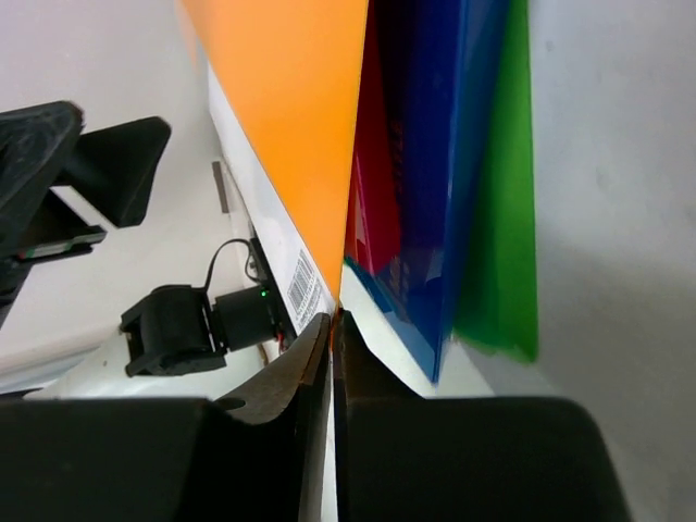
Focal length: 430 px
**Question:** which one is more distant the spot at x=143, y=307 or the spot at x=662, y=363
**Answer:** spot at x=143, y=307

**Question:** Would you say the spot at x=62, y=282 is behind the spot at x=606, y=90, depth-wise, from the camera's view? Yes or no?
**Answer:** Yes

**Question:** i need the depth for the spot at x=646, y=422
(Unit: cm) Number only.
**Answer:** 7.6

